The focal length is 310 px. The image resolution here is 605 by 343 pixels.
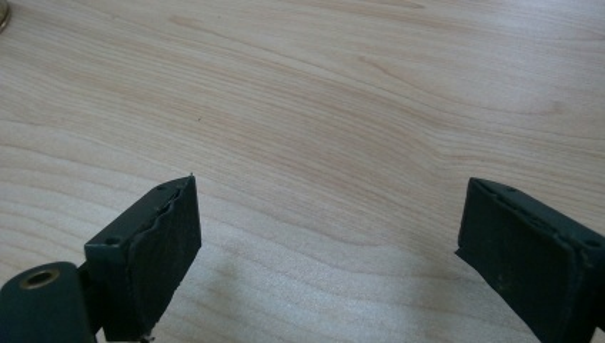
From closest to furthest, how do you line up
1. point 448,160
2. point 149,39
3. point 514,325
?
point 514,325, point 448,160, point 149,39

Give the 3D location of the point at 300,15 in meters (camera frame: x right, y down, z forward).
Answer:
(-0.001, -0.094, 0.186)

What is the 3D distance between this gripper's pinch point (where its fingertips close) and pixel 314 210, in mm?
13

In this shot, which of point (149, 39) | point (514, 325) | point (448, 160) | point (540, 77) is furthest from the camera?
point (149, 39)

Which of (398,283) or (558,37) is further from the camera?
(558,37)

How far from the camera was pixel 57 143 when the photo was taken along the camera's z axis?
0.462ft

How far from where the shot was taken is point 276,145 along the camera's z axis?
5.41 inches

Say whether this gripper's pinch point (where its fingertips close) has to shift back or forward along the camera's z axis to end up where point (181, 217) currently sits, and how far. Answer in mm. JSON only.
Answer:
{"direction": "back", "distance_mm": 31}

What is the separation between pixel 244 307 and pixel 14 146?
131 mm

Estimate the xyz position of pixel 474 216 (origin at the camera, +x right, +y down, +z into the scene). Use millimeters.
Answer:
(48, 13, 85)

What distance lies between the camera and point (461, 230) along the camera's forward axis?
0.336 ft

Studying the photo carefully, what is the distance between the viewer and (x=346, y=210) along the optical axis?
121 mm

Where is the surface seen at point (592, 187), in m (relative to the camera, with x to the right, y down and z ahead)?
(0.117, 0.007, 0.124)

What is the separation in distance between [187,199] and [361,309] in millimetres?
66

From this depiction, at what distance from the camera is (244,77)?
15.9 centimetres

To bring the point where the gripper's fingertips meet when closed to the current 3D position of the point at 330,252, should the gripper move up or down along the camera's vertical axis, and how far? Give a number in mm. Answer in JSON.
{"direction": "down", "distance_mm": 23}

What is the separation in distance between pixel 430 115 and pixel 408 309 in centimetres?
8.7

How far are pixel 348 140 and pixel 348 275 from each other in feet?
0.190

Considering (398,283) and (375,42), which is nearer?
(398,283)

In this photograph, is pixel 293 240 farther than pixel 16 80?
No

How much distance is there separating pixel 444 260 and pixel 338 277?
3.8 cm

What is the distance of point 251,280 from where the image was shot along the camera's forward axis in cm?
10.8

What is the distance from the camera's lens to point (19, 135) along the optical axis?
14.4 cm

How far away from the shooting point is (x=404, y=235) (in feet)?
0.379

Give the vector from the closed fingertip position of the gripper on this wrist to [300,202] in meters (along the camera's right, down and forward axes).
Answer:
(-0.009, 0.006, 0.011)

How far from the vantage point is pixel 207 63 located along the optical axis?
16.6 cm
